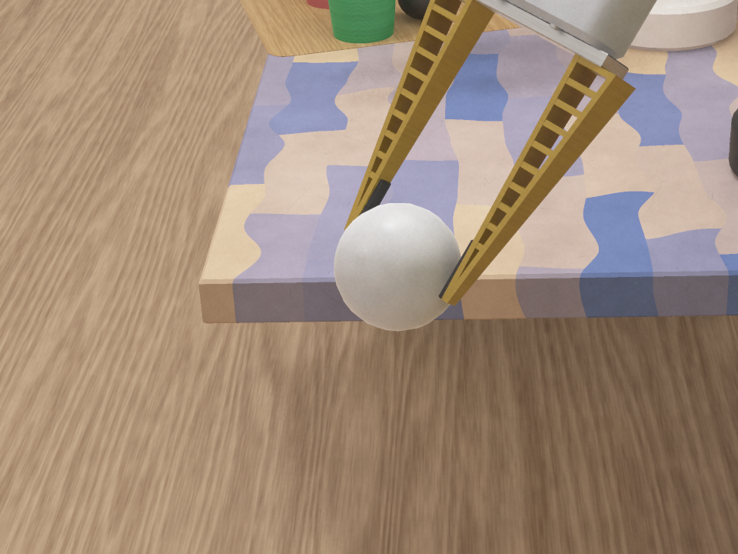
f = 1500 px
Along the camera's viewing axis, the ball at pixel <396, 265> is 636mm out.
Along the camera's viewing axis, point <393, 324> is 652mm out.
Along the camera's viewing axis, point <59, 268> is 2337mm out.
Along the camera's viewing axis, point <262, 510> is 1773mm out.
